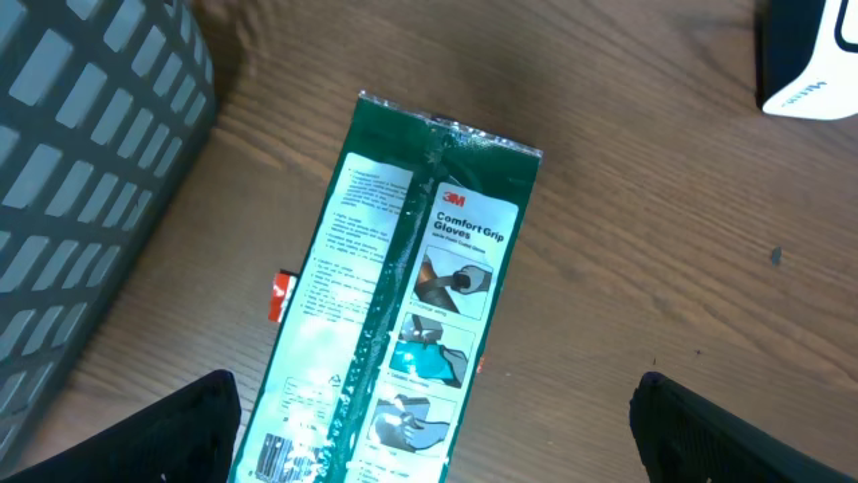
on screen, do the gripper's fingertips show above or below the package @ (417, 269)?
below
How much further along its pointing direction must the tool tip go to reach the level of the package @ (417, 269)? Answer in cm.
18.9
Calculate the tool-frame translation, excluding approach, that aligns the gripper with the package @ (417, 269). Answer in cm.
left by 1.0, down by 7.5
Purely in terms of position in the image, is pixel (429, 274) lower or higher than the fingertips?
higher
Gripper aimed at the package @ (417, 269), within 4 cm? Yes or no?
no
